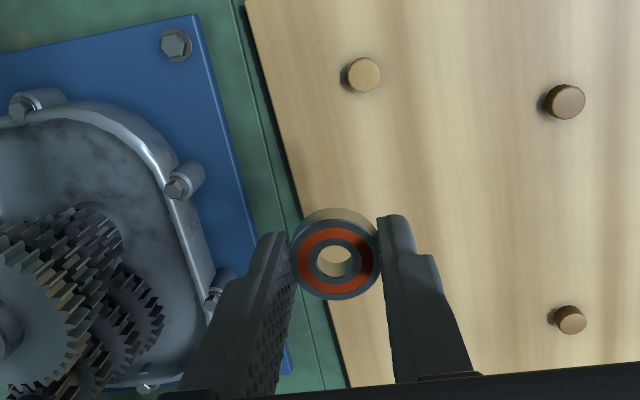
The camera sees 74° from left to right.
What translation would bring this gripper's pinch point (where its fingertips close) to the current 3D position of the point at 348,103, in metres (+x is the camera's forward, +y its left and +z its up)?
(0.035, -0.007, 0.060)

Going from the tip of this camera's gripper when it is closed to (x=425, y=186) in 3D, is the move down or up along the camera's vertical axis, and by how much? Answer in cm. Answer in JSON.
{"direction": "up", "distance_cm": 2.4}

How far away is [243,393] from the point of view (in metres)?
0.086

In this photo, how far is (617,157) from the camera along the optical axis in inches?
7.44

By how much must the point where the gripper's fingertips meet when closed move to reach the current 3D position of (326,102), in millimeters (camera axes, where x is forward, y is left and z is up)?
(36, 3, 60)

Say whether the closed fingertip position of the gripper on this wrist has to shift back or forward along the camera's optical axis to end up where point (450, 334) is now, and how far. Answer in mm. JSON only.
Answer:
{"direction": "back", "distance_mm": 65}

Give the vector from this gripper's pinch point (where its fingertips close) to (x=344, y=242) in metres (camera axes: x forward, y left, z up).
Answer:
(-0.012, -0.002, 0.003)

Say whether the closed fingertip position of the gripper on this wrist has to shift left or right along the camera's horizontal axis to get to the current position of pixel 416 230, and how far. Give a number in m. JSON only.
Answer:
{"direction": "right", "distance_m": 0.042}

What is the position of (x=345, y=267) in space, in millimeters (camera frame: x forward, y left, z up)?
(149, -9, -24)

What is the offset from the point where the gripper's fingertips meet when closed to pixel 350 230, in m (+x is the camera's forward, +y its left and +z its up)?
(-0.014, -0.004, 0.007)

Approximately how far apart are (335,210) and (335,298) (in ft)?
0.103

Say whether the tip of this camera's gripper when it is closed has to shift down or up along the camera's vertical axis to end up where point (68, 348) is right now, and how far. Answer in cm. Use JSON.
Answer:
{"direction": "down", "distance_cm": 3.5}

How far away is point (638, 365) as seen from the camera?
57mm

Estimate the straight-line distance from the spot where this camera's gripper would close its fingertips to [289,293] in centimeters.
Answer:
2.5

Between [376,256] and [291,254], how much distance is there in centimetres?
2.9

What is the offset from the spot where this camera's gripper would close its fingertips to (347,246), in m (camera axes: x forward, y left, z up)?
(-0.012, -0.003, 0.002)

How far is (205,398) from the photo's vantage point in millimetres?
79

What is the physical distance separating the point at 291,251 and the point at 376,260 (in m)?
0.029

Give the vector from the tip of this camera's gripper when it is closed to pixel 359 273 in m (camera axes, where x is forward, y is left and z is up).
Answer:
(-0.007, -0.008, -0.008)

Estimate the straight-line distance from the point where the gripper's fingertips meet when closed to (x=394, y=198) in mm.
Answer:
62
